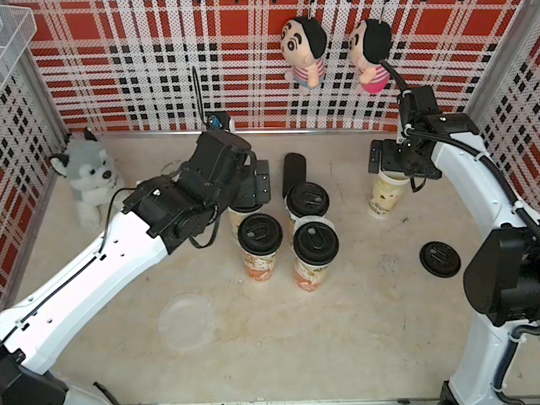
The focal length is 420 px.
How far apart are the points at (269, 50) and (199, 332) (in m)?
0.693
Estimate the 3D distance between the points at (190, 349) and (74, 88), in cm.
75.2
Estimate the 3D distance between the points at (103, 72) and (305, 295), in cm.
76.2
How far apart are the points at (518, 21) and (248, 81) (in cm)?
66.0
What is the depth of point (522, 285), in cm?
52.6
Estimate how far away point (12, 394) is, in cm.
37.9
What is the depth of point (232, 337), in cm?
86.8
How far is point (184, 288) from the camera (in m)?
0.940
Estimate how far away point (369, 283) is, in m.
0.941
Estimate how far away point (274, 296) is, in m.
0.922
